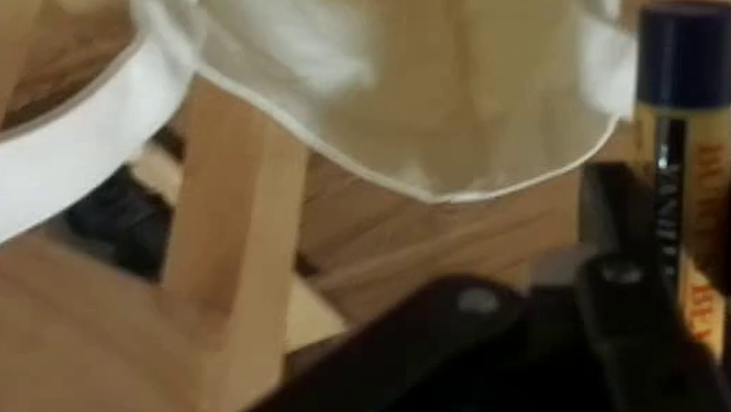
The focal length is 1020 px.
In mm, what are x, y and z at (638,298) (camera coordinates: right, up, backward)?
(33, -11, -120)

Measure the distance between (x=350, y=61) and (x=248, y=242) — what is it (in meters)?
0.07

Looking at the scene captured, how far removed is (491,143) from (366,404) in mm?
240

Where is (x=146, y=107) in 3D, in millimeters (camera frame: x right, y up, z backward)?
(-52, 24, -251)

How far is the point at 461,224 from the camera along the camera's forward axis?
163.8 centimetres

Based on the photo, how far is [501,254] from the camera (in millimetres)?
1710

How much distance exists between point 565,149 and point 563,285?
191mm

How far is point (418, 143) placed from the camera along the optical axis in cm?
33.4

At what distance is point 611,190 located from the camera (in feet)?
0.50

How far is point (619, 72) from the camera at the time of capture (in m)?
0.26

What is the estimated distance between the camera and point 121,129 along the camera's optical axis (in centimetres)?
24.6

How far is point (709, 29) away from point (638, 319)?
0.06 metres

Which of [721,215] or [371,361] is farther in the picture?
[721,215]

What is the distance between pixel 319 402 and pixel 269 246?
0.26 m

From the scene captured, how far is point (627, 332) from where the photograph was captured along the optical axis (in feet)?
0.37

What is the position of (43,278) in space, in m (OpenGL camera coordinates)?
(-0.086, -0.019, -0.294)

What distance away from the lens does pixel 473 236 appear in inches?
65.57

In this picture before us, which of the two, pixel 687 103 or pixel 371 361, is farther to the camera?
pixel 687 103

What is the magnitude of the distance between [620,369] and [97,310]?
0.744 ft

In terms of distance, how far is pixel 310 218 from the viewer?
160.0 centimetres
